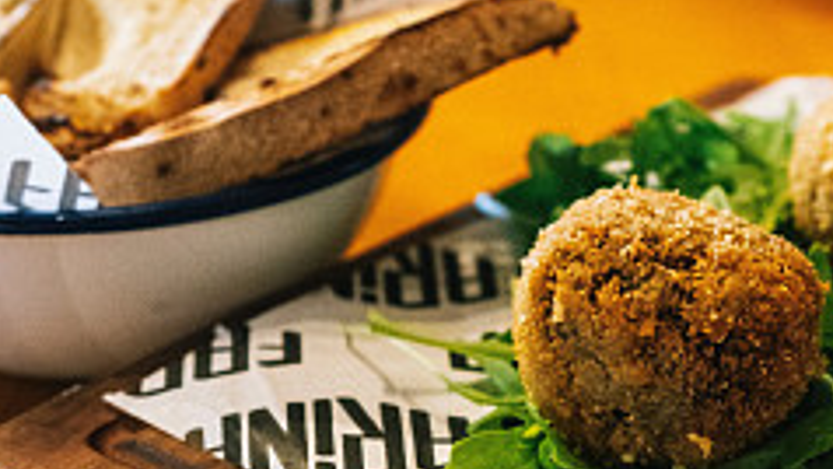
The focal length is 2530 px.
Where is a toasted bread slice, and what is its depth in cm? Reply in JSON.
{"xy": [323, 96], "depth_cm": 54.6}
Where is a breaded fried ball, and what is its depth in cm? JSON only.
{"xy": [663, 330], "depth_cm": 48.3}
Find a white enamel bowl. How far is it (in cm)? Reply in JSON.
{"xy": [75, 257], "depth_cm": 52.6}
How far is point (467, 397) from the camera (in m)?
0.513
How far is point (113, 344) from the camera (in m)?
0.545
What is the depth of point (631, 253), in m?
0.490
